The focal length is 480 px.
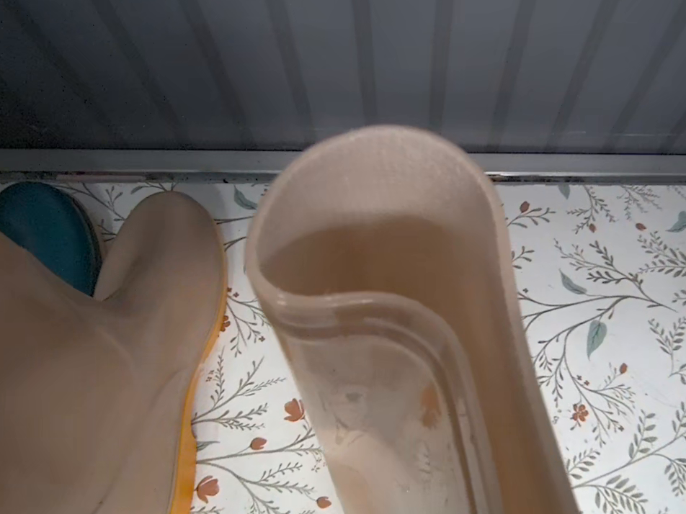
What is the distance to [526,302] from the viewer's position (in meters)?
0.37

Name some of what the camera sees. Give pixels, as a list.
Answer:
- upright beige boot [423,371]

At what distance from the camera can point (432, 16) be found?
348 mm

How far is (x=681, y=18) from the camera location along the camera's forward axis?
320mm

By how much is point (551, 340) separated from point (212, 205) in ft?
0.97

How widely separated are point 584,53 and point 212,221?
309mm

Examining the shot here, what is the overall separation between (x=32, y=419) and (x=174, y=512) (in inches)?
5.00

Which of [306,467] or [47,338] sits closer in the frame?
[47,338]

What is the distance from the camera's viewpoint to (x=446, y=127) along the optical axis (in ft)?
1.44

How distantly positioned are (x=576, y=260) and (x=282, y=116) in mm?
275

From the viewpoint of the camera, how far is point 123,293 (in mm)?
329

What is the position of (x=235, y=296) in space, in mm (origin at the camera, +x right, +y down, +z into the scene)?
(-79, 31, 403)

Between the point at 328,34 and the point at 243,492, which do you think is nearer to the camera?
the point at 243,492

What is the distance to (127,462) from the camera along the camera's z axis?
0.28m

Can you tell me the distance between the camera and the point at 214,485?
13.56 inches

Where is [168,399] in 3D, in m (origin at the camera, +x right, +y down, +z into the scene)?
(-0.105, 0.085, 0.322)

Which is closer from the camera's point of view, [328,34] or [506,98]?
[328,34]

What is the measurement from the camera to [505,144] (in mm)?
448
